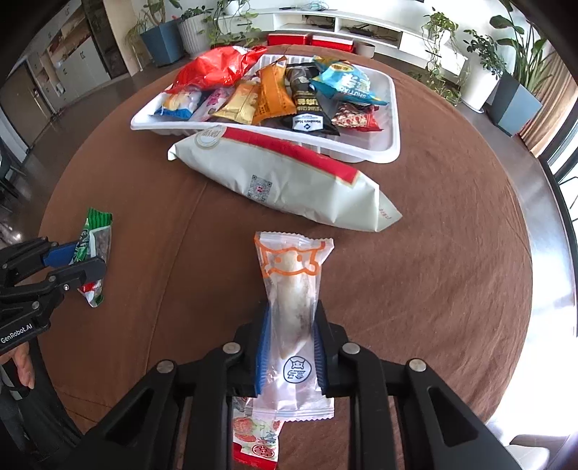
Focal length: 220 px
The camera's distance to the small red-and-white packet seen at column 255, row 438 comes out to 8.7 centimeters.
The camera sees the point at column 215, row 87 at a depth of 17.4 centimeters.
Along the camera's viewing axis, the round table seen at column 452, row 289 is 12.9 centimeters out.
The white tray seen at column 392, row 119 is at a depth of 15.7 centimeters.
